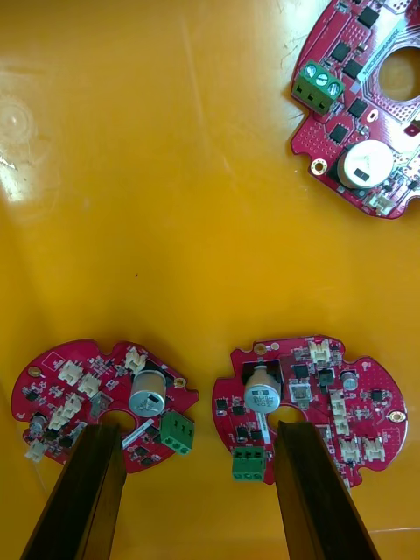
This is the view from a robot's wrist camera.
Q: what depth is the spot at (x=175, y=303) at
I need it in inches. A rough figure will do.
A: Approximately 6 in.
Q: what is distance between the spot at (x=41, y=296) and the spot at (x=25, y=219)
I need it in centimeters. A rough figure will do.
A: 4 cm or so.
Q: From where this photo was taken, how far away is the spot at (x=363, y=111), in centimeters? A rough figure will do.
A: It's 13 cm away.
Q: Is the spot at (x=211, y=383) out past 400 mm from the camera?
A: no
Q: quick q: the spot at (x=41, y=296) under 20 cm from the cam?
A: yes
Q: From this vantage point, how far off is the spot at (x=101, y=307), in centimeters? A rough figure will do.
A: About 16 cm from the camera.
